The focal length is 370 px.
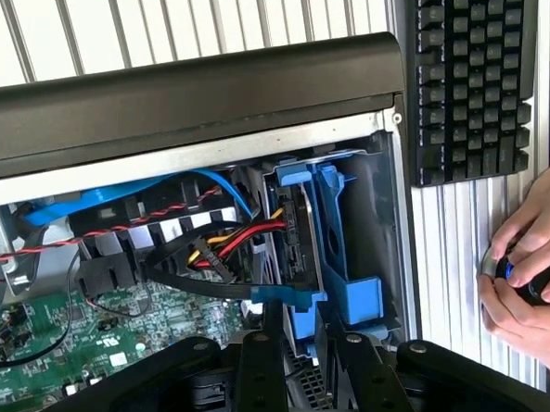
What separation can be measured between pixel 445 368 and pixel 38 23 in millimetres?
360

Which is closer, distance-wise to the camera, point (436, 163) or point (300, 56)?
point (300, 56)

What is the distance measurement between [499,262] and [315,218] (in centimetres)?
27.2

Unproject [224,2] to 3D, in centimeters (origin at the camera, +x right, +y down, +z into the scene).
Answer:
(-4.3, -17.5, 31.4)

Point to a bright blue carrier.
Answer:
(347,264)

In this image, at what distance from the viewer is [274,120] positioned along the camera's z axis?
17.0 centimetres

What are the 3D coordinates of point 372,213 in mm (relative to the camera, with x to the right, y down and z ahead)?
(63, 5, 238)

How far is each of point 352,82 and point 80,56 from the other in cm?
24.5

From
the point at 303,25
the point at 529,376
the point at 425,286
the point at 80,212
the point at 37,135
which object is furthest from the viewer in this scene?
the point at 529,376

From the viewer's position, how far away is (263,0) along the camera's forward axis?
31.9 centimetres

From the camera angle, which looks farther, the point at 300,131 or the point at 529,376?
the point at 529,376

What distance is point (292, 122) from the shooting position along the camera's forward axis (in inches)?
6.78

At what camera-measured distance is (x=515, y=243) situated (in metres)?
0.39

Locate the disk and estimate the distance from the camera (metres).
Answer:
(296, 229), 0.192 metres

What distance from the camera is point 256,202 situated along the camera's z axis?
241 millimetres

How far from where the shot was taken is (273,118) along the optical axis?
170 millimetres

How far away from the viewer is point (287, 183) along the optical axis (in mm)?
187

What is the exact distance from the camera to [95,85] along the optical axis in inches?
6.09

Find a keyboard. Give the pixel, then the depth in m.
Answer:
(473, 79), 0.331 m

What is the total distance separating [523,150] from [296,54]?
0.35 meters
